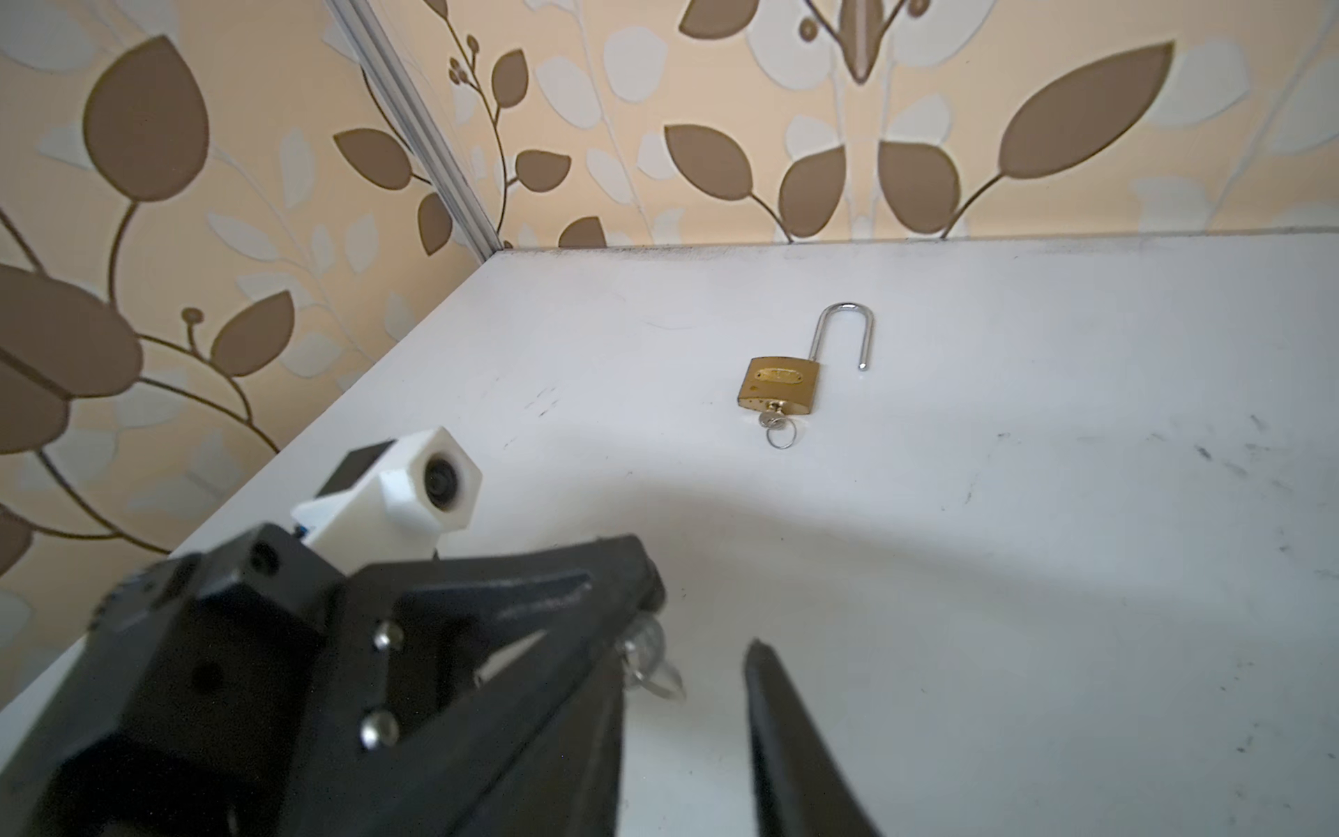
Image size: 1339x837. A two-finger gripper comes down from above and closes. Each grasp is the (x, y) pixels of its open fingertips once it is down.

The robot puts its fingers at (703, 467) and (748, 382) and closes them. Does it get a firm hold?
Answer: No

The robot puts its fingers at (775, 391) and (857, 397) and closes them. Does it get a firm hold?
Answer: No

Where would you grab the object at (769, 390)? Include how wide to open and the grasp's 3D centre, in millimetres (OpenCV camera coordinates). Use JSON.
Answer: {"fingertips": [[732, 392], [829, 399]], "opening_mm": 78, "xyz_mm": [73, -8, 374]}

